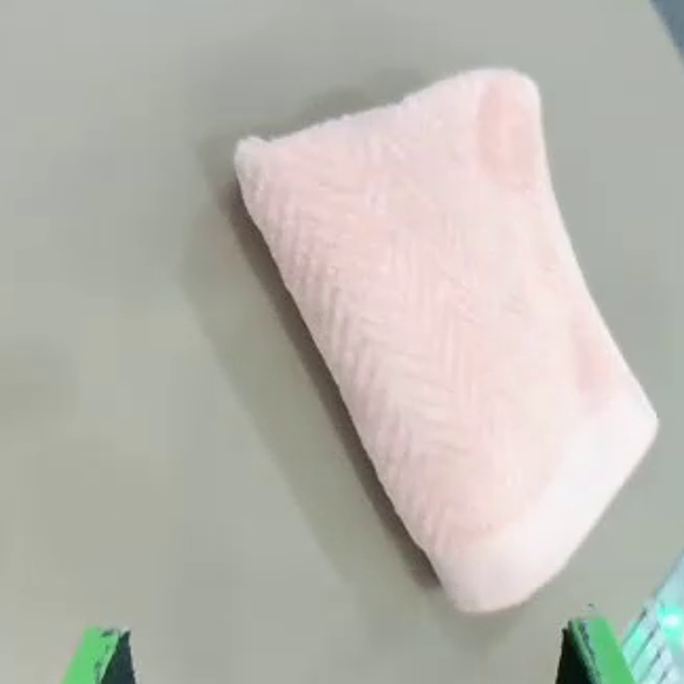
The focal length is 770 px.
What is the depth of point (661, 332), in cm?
60.9
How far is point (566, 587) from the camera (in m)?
0.486
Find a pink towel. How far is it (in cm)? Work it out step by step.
Pixel: (406, 216)
Edge pixels: (378, 111), (548, 579)
Span in pixels = √((548 - 378)² + (579 - 111)²) = 498 px
Actual span ≈ 25.0 cm
Depth = focal length × actual span / span in pixels = 770 × 25.0 / 498 = 38.7 cm
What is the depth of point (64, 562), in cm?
29.5
